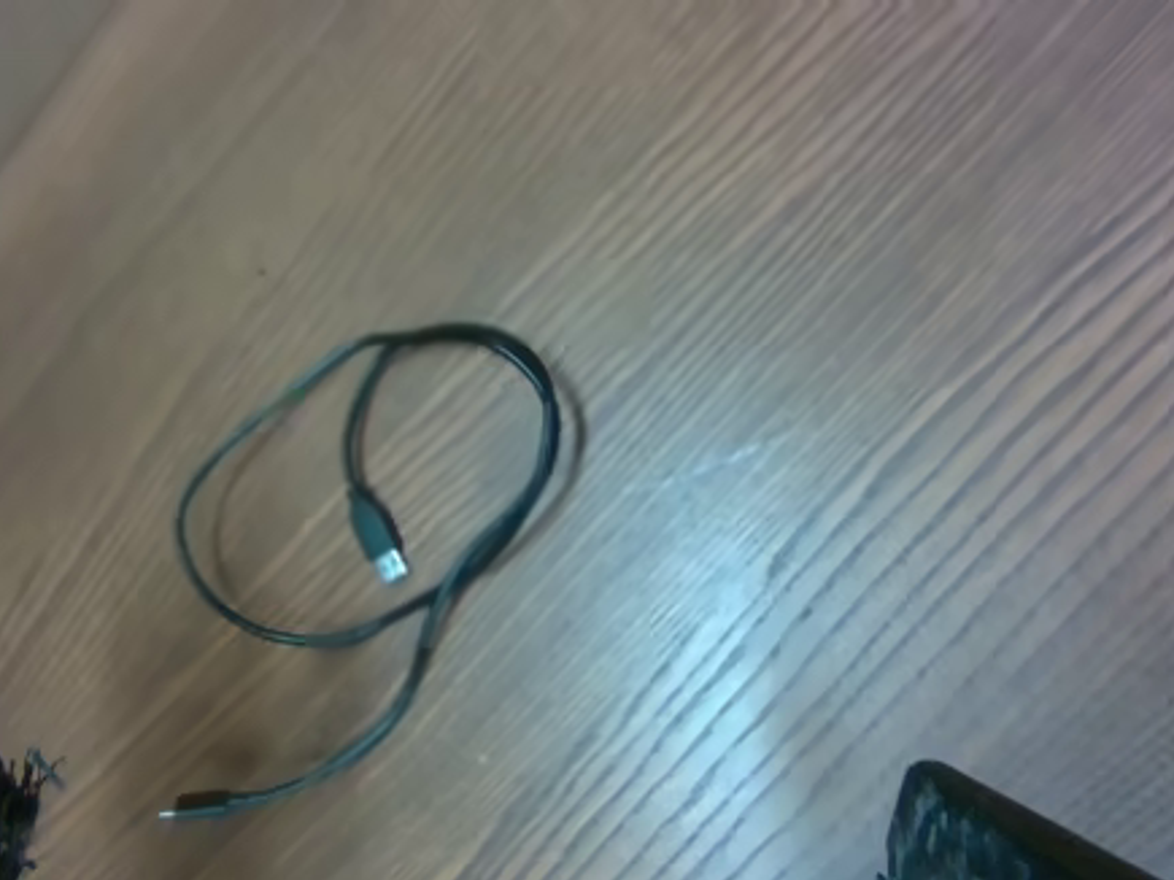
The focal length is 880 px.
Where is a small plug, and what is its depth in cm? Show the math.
Pixel: (373, 525)
Endpoints: (359, 489), (396, 582)
Apparent size = sqrt((396 - 359)^2 + (582 - 489)^2) = 100 px
Physical size ≈ 4.7 cm
Depth = focal length * physical size / apparent size = 880 * 4.7 / 100 = 41.4 cm
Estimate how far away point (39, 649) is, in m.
0.491
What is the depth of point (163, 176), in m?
0.521
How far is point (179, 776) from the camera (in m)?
0.433
